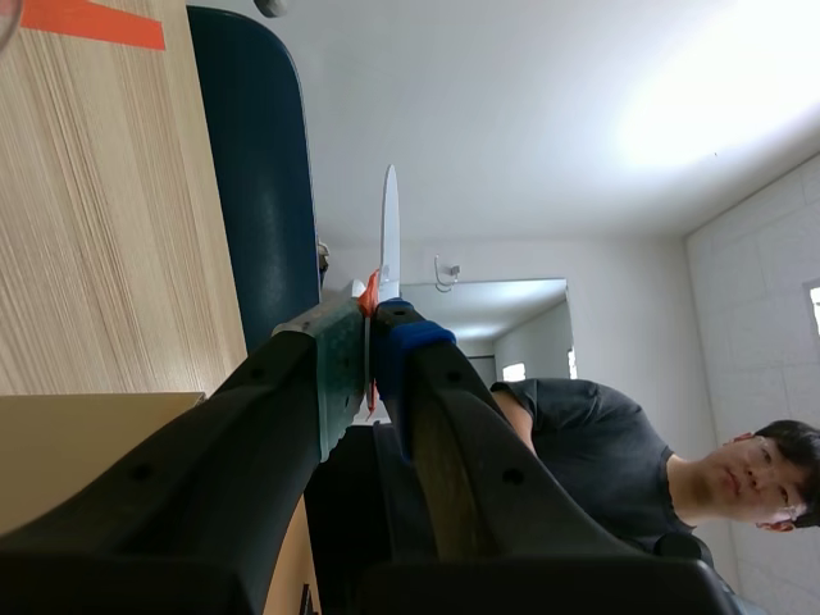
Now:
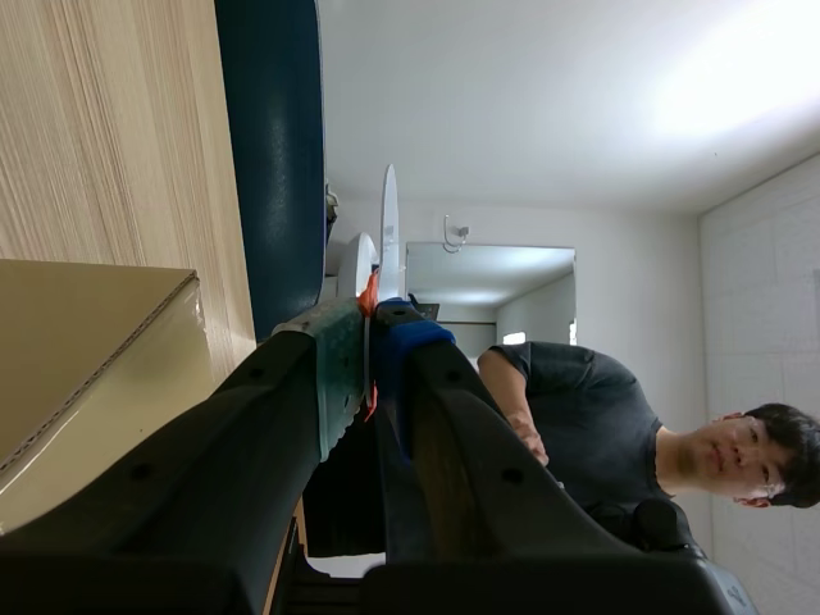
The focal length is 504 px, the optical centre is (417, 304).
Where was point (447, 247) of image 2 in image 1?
[440, 287]
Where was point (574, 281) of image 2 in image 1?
[568, 309]
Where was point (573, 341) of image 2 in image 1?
[573, 370]
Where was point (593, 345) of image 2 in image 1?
[594, 375]
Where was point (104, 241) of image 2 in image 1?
[106, 343]
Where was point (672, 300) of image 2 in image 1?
[666, 322]
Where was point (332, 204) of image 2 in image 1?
[323, 253]
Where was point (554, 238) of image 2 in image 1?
[544, 270]
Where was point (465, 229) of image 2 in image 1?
[456, 268]
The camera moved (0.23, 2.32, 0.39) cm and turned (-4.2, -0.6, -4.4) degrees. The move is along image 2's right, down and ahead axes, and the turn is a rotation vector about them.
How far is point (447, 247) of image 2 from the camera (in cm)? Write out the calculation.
Same point in image 1: (440, 287)
Lens distortion: small
Without the rotation = (440, 287) rotated by (4.2, 0.6, 4.4) degrees = (448, 252)
Parallax in y = 252 - 247 = 5 px, too small to triangulate
Depth: about 260.9 cm
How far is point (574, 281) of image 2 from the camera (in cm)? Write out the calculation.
Same point in image 1: (568, 309)
Lens distortion: small
Without the rotation = (568, 309) rotated by (4.2, 0.6, 4.4) degrees = (575, 284)
Parallax in y = 284 - 281 = 3 px, too small to triangulate
Depth: about 252.5 cm
